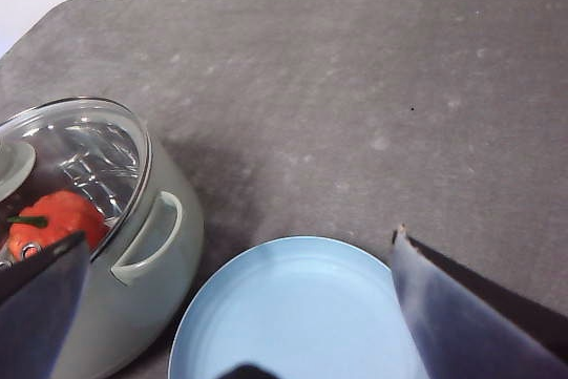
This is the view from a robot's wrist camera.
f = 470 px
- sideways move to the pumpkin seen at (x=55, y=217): left: 6.3 in
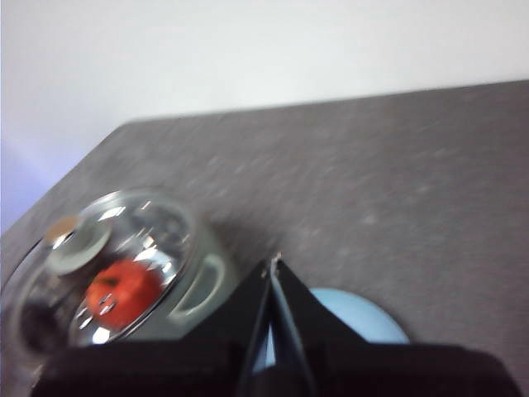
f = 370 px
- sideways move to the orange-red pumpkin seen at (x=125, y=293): left: 6.2 in
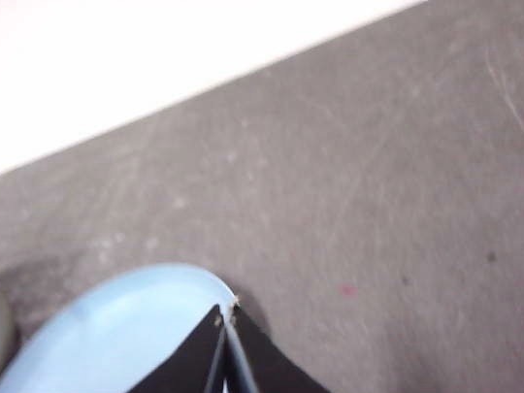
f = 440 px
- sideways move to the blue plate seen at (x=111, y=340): left: 3.6 in
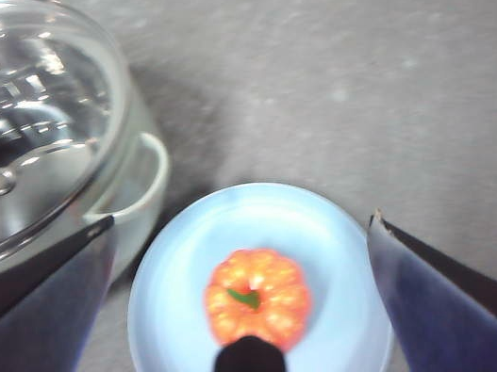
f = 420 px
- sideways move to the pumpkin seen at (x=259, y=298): right: 0.5 in
